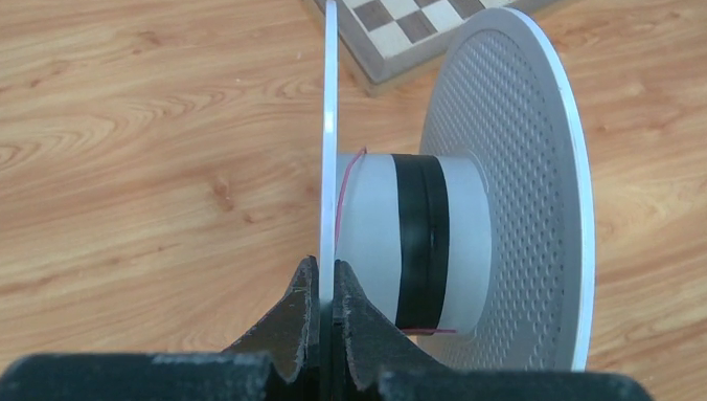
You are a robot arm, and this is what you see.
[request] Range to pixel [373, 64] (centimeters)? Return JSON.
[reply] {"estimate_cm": 42.0}
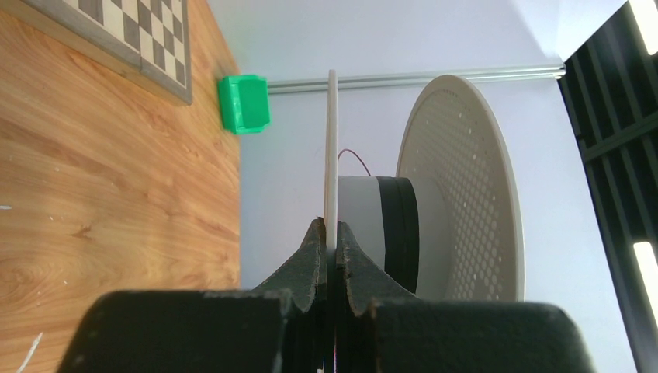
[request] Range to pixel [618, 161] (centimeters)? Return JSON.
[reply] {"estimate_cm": 209.0}
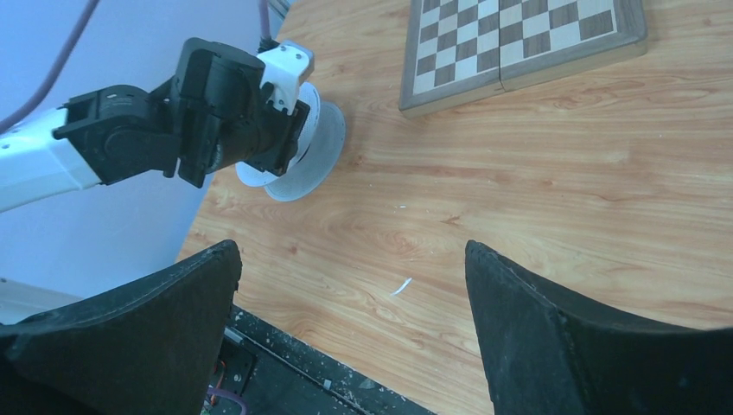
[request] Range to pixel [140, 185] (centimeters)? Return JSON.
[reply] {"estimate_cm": 74.9}
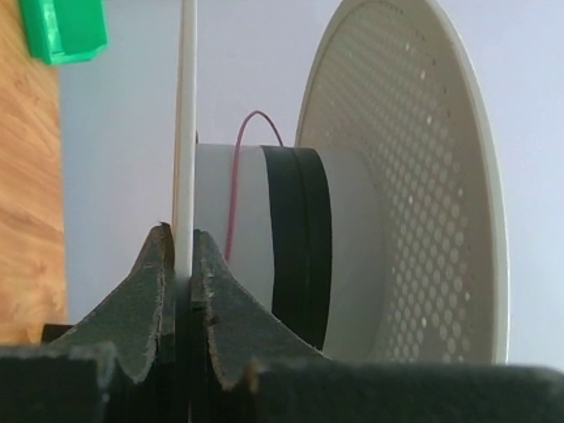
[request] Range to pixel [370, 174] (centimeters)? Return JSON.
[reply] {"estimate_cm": 24.0}
